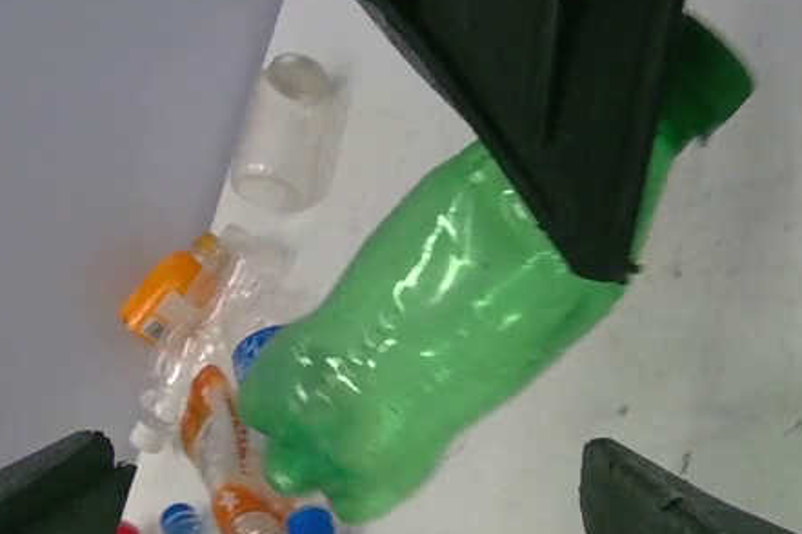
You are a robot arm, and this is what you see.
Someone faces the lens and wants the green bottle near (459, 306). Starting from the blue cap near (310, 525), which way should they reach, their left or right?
left
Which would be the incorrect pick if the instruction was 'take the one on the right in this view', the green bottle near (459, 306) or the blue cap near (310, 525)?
the blue cap
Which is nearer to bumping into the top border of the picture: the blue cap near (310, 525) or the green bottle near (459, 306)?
the green bottle
